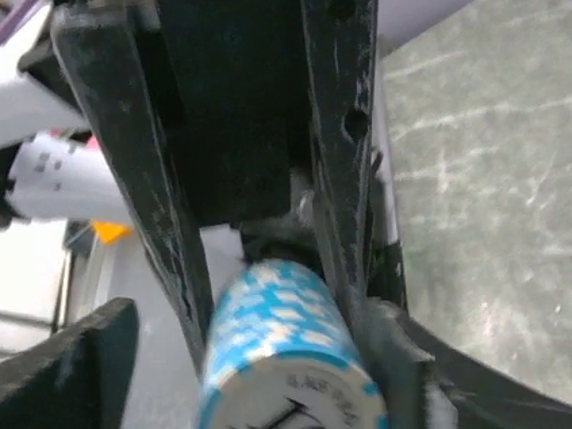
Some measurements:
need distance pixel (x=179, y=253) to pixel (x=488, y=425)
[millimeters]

Approximately 120 mm.

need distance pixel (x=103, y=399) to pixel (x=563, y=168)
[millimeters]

Approximately 431 mm.

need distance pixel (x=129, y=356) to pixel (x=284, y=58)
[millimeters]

Approximately 99 mm.

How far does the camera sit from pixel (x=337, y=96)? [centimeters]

About 17.0 cm from the camera.

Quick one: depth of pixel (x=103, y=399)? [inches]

Somewhere near 4.7 in.

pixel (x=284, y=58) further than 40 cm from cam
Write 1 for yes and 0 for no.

0

